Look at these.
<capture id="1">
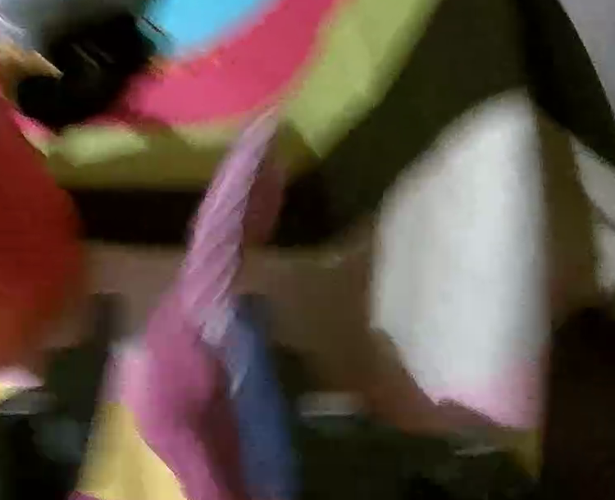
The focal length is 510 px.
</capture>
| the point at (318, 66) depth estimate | 233 millimeters |
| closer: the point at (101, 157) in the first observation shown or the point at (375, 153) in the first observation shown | the point at (375, 153) in the first observation shown |
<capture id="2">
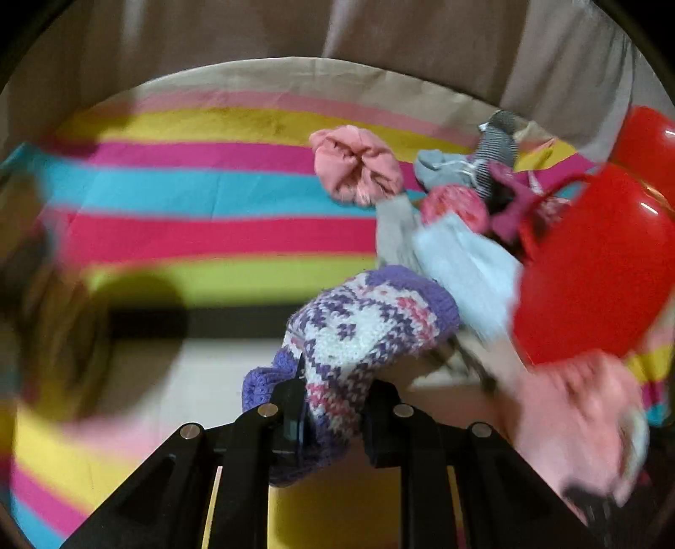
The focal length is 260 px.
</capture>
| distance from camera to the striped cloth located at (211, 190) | 249 millimeters |
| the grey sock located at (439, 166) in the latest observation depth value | 258 millimeters |
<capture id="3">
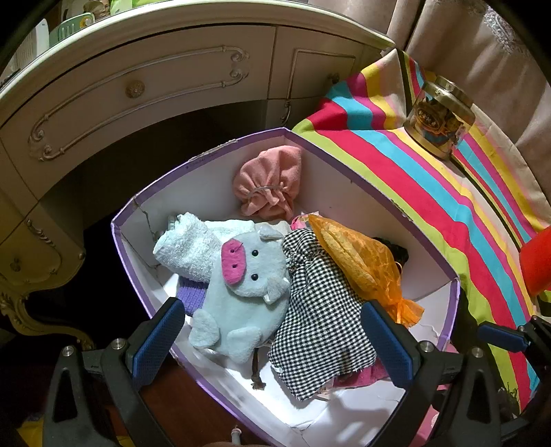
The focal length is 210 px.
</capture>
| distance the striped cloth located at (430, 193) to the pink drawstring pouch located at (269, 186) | 253 millimeters |
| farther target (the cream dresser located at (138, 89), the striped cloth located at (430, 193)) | the striped cloth |
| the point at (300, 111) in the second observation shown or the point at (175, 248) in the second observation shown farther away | the point at (300, 111) in the second observation shown |
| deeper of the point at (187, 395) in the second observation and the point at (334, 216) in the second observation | the point at (334, 216) in the second observation |
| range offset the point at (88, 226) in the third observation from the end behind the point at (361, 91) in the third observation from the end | 63 millimeters |
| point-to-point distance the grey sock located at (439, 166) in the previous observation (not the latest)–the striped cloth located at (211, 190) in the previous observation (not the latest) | 256 millimeters |
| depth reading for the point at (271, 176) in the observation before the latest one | 271 millimeters |
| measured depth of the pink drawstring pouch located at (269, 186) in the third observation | 264 millimeters |
